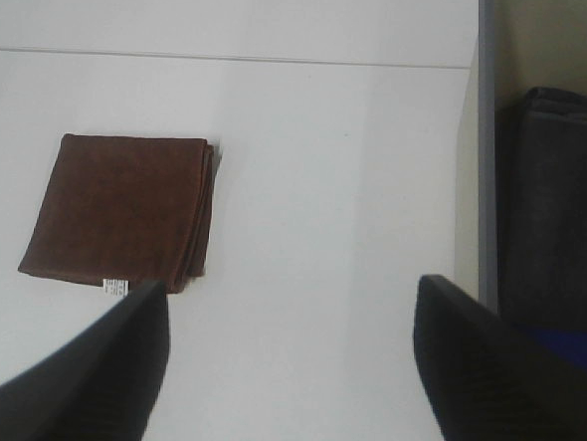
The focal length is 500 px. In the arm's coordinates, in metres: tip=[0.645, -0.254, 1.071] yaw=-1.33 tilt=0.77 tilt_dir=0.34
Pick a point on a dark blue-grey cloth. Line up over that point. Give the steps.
Dark blue-grey cloth: pixel (552, 211)
Going straight down, the gripper lands at: (316, 373)
Error right in the image ≈ 0.193 m
Error up in the image ≈ 0.118 m
Image right, in the arm's axes = (cos(yaw), sin(yaw)) = (cos(-1.33), sin(-1.33)) = (0.238, -0.971)
Image up, in the arm's axes = (-sin(yaw), cos(yaw)) = (0.971, 0.238)
Move = error right × image right + error up × image up = 0.193 × (0.238, -0.971) + 0.118 × (0.971, 0.238) = (0.161, -0.159) m
Target = tip + move = (0.645, -0.254) + (0.161, -0.159) = (0.806, -0.413) m
Length of the move = √(0.161² + (-0.159)²) = 0.226 m
Lined up before the move (within 0.02 m)? 0.226 ≥ 0.02, so no
